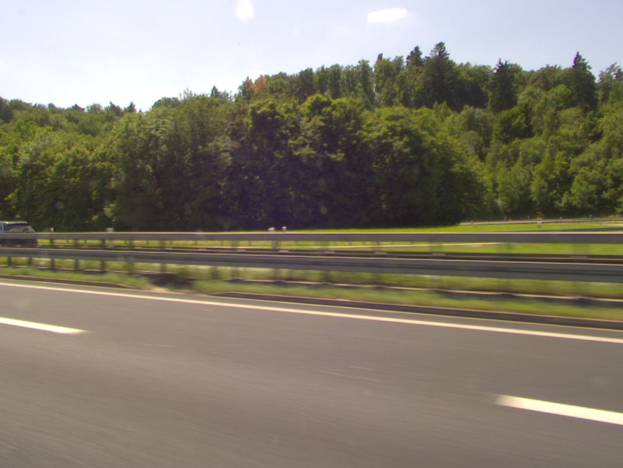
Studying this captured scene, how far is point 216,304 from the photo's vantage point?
1067 cm

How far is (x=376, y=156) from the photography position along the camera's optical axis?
192 ft

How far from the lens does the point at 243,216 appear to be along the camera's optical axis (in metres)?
56.6

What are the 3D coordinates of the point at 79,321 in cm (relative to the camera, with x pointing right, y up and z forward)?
(-392, -142, 844)

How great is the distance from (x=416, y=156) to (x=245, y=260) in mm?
45339

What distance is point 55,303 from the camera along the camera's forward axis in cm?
1048

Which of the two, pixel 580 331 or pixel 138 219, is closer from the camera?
pixel 580 331

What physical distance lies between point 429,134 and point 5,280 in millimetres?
57259

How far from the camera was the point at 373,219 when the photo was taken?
58831 mm

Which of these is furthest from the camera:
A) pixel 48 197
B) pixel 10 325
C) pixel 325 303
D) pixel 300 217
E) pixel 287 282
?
pixel 48 197

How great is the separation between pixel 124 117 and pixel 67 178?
10131 millimetres

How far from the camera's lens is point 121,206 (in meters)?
54.1

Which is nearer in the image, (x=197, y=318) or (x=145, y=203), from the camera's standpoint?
(x=197, y=318)

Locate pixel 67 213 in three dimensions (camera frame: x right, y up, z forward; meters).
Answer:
(-28.51, 2.29, 58.16)

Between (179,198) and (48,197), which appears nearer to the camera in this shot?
(179,198)

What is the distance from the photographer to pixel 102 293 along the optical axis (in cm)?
1253

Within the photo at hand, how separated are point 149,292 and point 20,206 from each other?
64909 mm

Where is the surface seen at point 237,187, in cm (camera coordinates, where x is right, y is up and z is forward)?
(-792, 470, 5393)

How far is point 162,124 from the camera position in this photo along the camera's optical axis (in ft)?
191

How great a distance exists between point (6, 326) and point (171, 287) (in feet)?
19.9

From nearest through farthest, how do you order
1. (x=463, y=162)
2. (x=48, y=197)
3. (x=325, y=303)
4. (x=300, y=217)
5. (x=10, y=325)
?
(x=10, y=325) → (x=325, y=303) → (x=300, y=217) → (x=48, y=197) → (x=463, y=162)

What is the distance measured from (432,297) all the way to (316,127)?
158 feet

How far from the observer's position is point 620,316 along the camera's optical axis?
8767 mm
